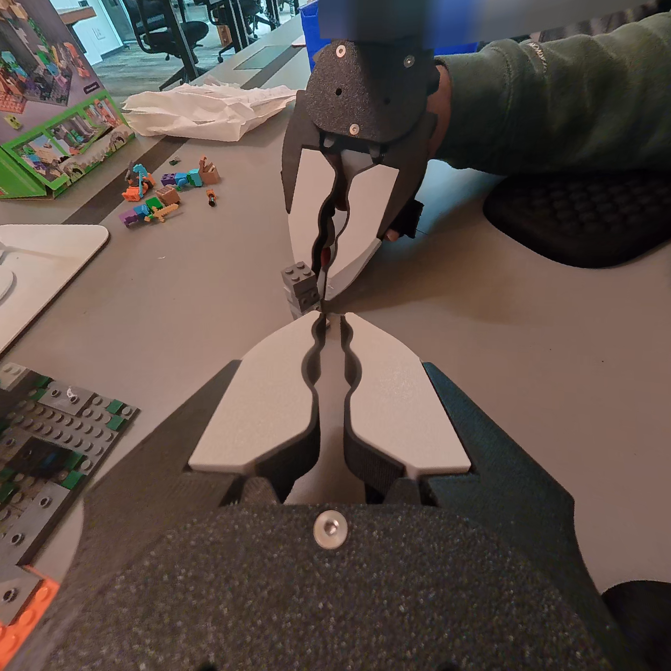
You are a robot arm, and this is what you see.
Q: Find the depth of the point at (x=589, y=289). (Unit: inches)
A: 8.1 inches
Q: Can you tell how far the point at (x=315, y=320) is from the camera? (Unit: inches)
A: 4.6 inches
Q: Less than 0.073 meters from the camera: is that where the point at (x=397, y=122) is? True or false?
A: false
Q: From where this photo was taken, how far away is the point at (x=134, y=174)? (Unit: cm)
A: 33.4 centimeters
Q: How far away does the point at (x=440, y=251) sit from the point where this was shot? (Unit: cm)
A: 24.3 centimeters
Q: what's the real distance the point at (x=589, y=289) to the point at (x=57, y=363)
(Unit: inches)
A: 15.4 inches
